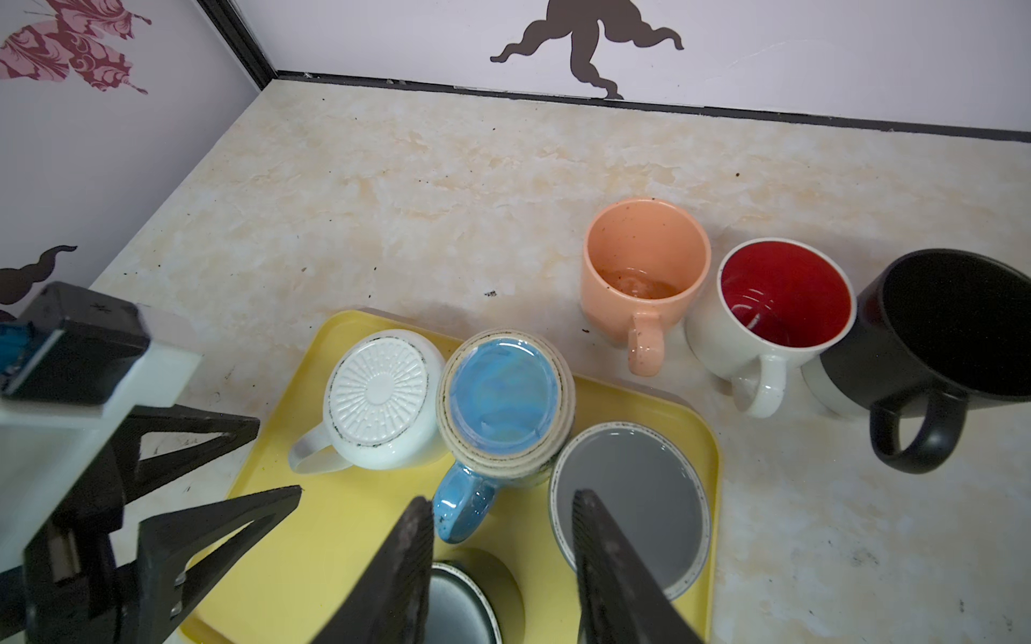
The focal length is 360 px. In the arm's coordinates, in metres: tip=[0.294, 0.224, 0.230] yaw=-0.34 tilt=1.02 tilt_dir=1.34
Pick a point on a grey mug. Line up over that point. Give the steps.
Grey mug: at (642, 490)
Spot straight below the gripper: (545, 528)
Error right in the picture ≈ 0.056 m
Error up in the picture ≈ 0.013 m
Picture right, in the arm's axes = (cos(yaw), sin(yaw)) = (cos(-0.34), sin(-0.34)) = (0.943, -0.333)
Picture up, in the arm's axes = (-sin(yaw), cos(yaw)) = (0.333, 0.943)
Move = error right · picture right + error up · picture up = 0.056 · (0.943, -0.333) + 0.013 · (0.333, 0.943) = (0.057, -0.006) m
New position = tip + move = (0.294, 0.224) + (0.057, -0.006) = (0.351, 0.218) m
Distance to move = √(0.057² + (-0.006)²) = 0.057 m
Lined up to begin with (within 0.02 m)? 0.057 ≥ 0.02, so no
